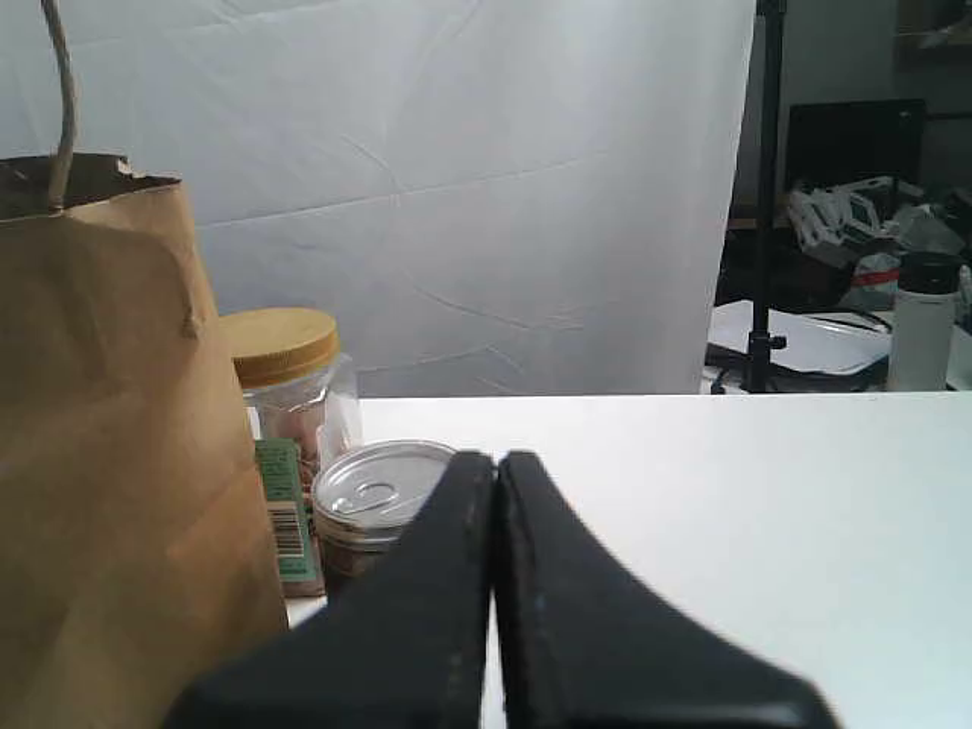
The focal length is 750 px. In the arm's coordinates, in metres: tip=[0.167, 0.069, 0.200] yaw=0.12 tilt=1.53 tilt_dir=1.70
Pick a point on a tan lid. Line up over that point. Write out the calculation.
Tan lid: pixel (283, 345)
Where the gripper would land: below the picture
Offset right in the picture: about -0.123 m
Offset up in the picture: about 0.302 m
Picture right, in the arm's axes = (cos(yaw), sin(yaw)) = (cos(0.12), sin(0.12)) = (0.993, 0.120)
Picture up, in the arm's axes = (-sin(yaw), cos(yaw)) = (-0.120, 0.993)
Move = offset right * picture right + offset up * picture up = -0.123 * (0.993, 0.120) + 0.302 * (-0.120, 0.993) = (-0.158, 0.285) m
Target = tip + move = (0.167, 0.069) + (-0.158, 0.285) = (0.009, 0.354) m
Length of the move = sqrt((-0.158)^2 + 0.285^2) = 0.326 m
Lined up already (within 0.02 m)? 0.326 >= 0.02, so no
